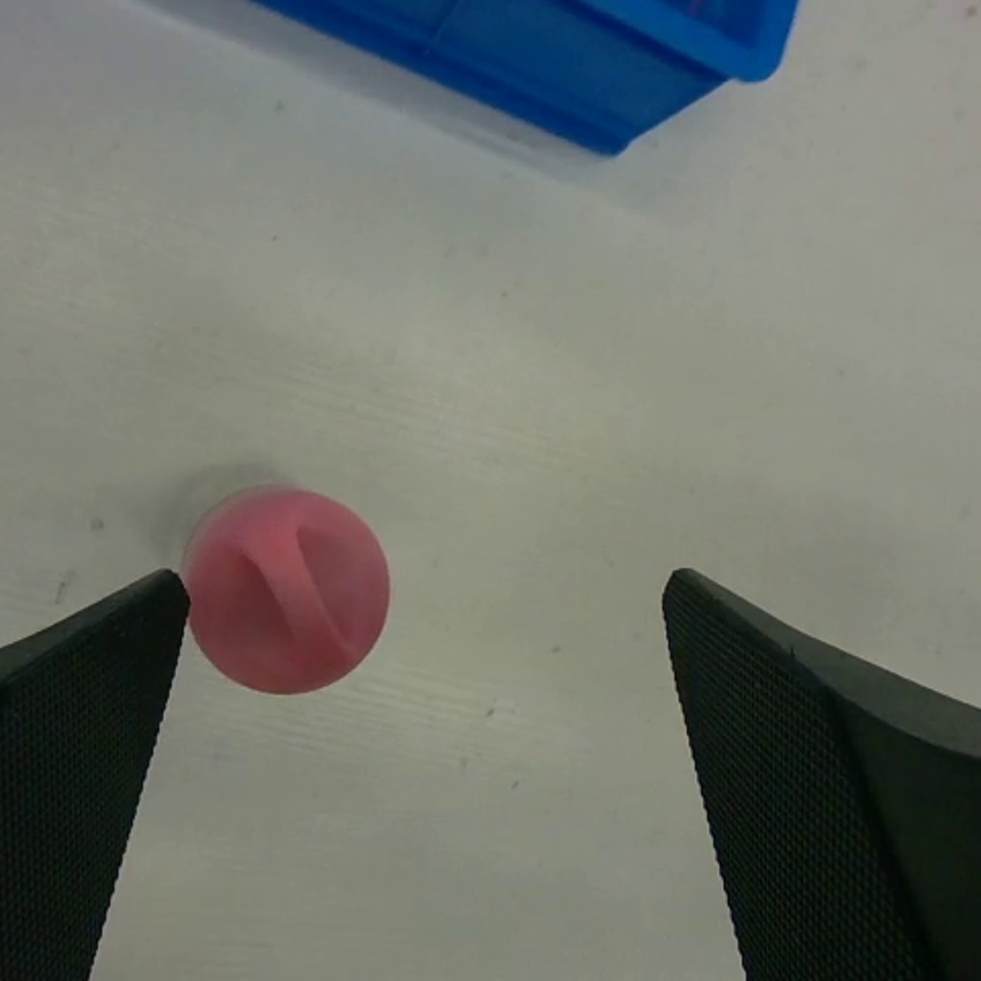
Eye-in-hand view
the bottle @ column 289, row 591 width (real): 0.041 m
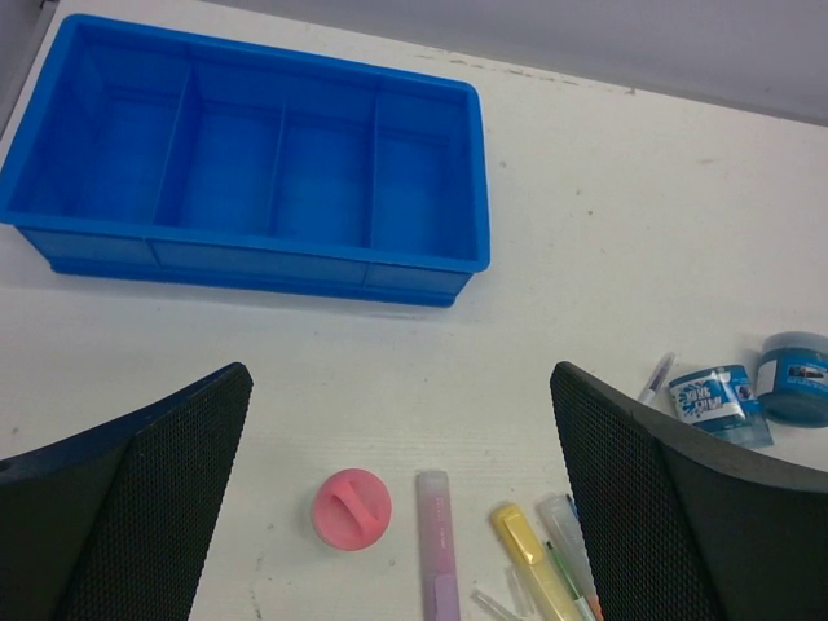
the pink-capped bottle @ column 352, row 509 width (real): 0.043 m
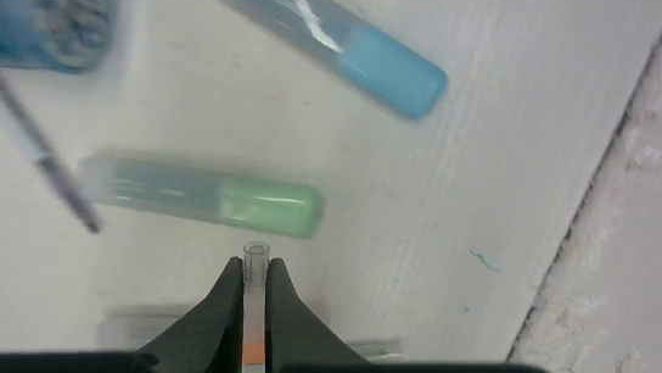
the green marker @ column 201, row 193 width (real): 0.023 m
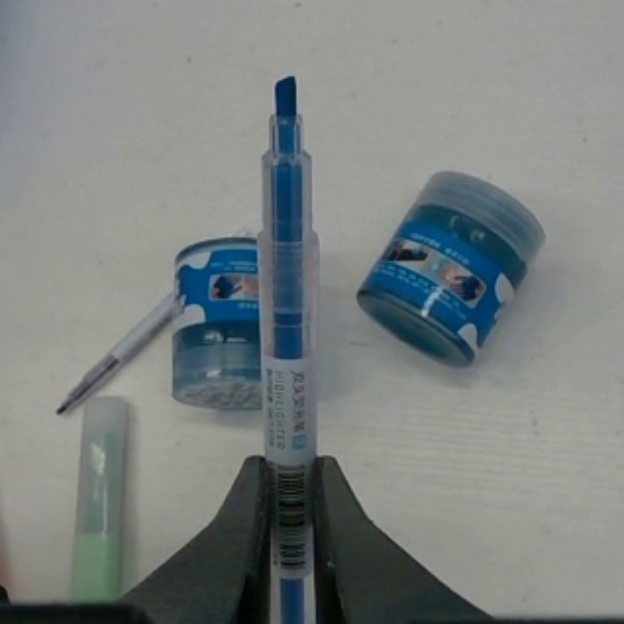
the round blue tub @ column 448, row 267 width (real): 0.062 m
